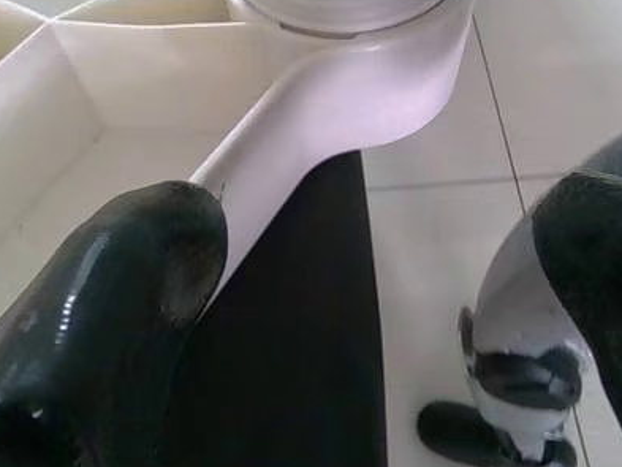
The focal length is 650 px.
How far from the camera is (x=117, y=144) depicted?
206 millimetres

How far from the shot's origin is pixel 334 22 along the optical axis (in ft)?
0.516

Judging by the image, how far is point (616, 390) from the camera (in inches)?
3.27

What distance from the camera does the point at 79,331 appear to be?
6.5cm

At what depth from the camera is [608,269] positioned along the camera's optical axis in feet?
0.268

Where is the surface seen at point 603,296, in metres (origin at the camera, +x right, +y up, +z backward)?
(0.038, -0.008, -0.084)

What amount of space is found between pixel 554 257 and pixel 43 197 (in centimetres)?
15.9

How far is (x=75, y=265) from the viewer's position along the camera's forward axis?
0.072 meters

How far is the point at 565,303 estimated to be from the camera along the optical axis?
0.314 ft

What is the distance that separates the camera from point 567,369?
543mm

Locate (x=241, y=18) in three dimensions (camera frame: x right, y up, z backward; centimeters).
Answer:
(-1.9, 5.7, -16.7)

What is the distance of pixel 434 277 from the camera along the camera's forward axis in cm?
84.0

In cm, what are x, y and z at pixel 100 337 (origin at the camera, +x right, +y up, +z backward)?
(-2.1, -1.1, -6.6)
